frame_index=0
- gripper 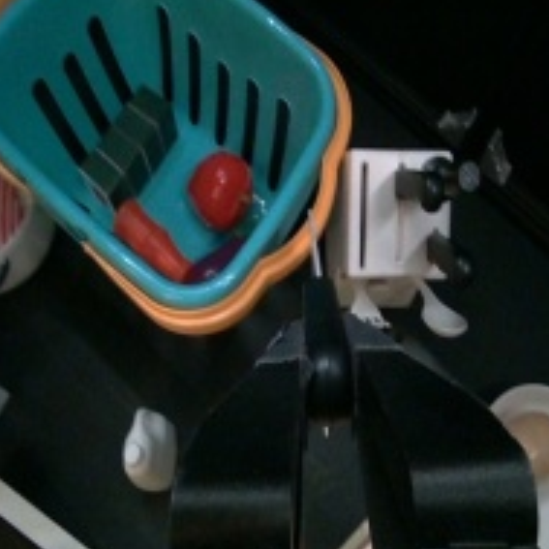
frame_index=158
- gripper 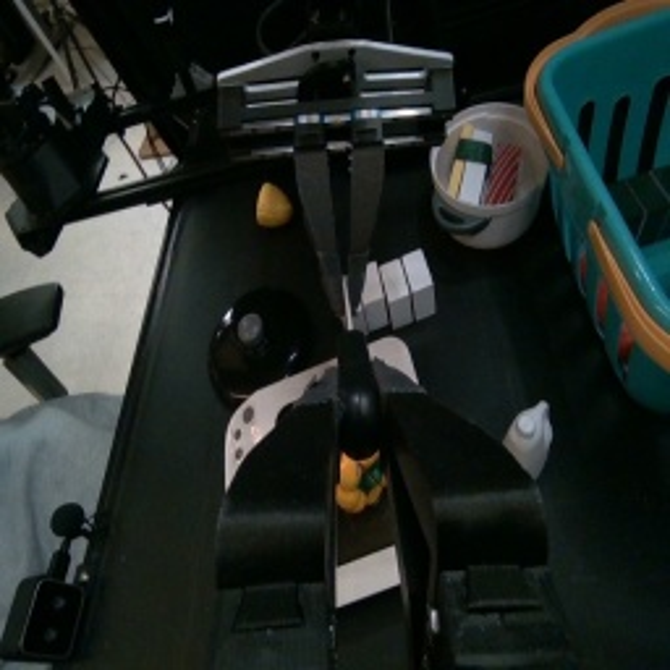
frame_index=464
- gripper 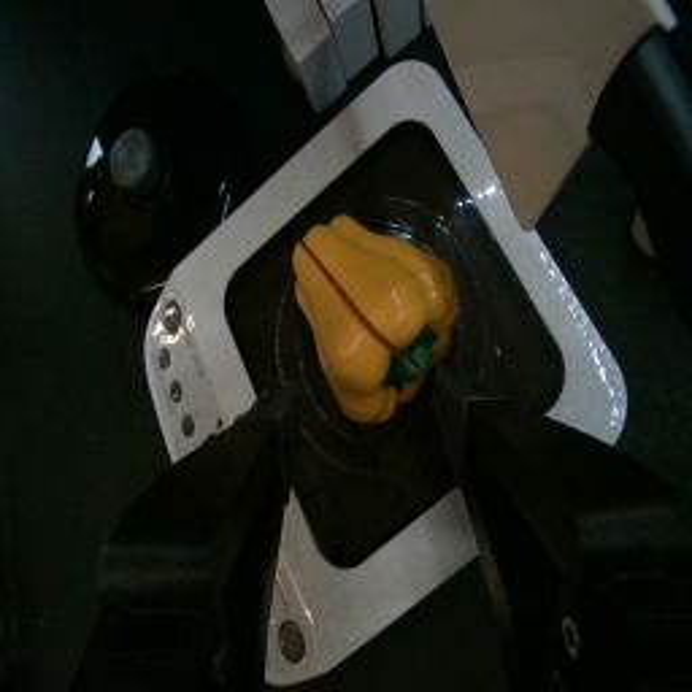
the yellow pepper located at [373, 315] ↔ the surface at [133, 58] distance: 257 mm
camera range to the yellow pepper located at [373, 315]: 155 mm
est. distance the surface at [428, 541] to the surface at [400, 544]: 11 mm
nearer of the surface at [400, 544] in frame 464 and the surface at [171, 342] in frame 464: The surface at [400, 544] in frame 464
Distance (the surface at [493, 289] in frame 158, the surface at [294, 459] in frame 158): 382 mm
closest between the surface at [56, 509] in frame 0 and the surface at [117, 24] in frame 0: The surface at [56, 509] in frame 0
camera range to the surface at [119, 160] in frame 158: 2006 mm
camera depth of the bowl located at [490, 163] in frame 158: 440 mm
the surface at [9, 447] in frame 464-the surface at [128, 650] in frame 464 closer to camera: The surface at [128, 650] in frame 464
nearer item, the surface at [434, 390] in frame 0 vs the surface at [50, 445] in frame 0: The surface at [434, 390] in frame 0
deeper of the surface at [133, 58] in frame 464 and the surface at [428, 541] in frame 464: The surface at [133, 58] in frame 464
